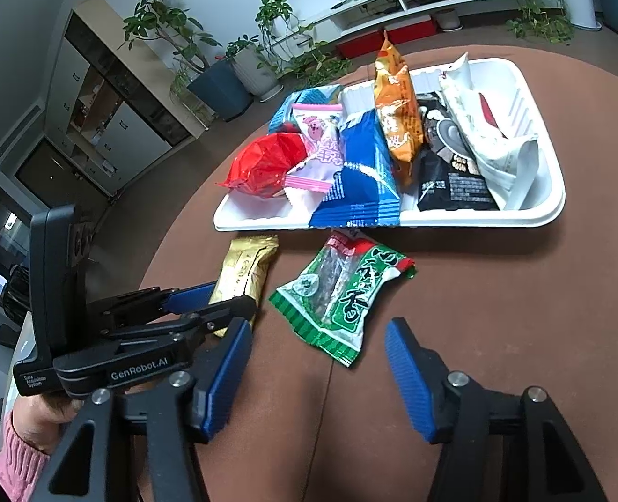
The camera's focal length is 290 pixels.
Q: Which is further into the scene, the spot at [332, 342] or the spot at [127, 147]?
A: spot at [127, 147]
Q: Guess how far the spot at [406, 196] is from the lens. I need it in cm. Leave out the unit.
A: 17.2
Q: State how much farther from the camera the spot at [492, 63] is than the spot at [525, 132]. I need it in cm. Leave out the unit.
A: 4.1
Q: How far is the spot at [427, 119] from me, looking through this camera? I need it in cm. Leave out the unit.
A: 16.8
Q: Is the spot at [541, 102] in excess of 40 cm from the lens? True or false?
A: false
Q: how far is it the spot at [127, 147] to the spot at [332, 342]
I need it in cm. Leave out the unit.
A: 400.4
